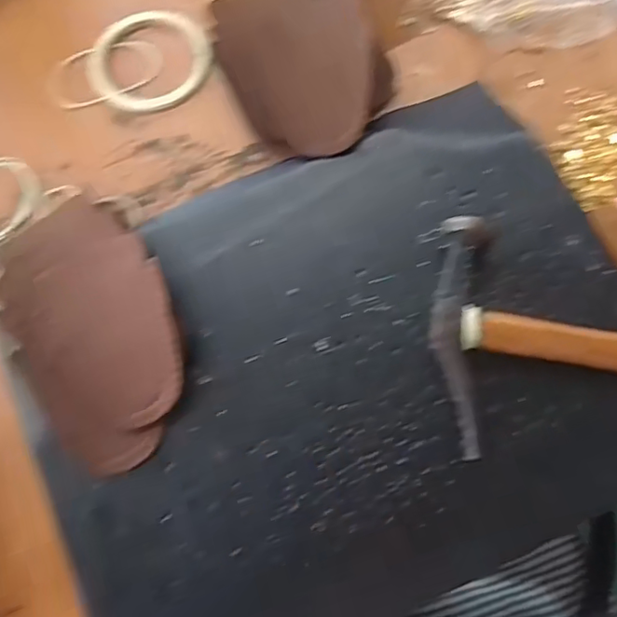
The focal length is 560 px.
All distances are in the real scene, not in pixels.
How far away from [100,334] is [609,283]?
0.341 meters

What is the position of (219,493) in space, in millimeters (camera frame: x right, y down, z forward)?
(-57, 119, 363)

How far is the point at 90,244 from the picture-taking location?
15.48 inches

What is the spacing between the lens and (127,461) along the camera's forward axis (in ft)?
1.188

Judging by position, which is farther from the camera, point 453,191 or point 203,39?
point 203,39

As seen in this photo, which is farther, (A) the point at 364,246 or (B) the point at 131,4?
(B) the point at 131,4

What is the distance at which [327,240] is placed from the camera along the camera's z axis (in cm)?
39.1

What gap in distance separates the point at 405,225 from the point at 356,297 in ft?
0.203

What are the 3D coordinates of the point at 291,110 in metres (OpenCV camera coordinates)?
(-0.012, -0.151, 0.425)

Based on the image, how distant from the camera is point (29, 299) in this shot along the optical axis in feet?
1.275

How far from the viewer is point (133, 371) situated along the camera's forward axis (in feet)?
1.208

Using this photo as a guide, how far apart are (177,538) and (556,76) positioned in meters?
0.439

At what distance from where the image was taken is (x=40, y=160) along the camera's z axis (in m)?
0.455

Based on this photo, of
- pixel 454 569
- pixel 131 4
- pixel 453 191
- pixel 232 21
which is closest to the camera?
pixel 454 569

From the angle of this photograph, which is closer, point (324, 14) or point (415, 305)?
point (415, 305)

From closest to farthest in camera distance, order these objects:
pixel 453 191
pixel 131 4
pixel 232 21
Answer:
pixel 453 191
pixel 232 21
pixel 131 4

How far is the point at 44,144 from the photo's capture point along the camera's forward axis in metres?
0.459

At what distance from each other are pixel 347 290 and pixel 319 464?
11.8 cm

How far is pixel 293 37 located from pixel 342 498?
33.8cm

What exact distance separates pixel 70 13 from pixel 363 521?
0.489 m

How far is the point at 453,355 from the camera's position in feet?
1.140

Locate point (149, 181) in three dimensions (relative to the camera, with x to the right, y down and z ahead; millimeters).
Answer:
(-125, -101, 449)

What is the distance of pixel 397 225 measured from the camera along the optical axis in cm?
38.7
